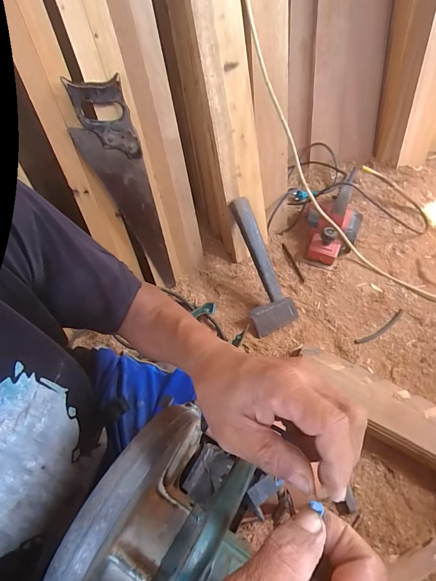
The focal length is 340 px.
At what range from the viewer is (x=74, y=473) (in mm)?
382

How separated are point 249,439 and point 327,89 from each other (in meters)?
1.24

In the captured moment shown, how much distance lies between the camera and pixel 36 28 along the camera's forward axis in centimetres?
50.2

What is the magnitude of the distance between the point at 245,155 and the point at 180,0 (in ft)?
1.05

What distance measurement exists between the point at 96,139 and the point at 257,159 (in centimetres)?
40.3

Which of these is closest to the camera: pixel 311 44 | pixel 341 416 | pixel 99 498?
pixel 341 416

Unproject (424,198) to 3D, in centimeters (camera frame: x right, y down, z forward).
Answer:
(67.3, -30.1, 109.8)

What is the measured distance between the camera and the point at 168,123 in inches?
26.13

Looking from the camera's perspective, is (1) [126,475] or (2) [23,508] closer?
(1) [126,475]

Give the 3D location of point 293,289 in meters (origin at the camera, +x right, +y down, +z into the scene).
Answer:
(0.205, -0.004, 0.918)

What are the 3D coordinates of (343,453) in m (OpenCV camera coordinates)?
(0.074, 0.096, 0.197)

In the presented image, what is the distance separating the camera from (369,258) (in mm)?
966

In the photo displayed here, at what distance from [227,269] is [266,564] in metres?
0.79

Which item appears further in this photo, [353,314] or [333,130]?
[333,130]

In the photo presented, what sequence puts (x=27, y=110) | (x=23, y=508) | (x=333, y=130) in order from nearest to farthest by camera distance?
(x=23, y=508)
(x=27, y=110)
(x=333, y=130)

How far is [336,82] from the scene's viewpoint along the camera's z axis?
1136 mm

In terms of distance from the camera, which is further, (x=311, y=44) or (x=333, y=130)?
(x=333, y=130)

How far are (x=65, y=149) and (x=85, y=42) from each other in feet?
0.56

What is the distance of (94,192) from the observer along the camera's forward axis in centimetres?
67.5

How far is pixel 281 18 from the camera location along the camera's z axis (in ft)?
2.28

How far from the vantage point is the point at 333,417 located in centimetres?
20.4

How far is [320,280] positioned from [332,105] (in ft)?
2.24

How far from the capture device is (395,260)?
0.96 meters
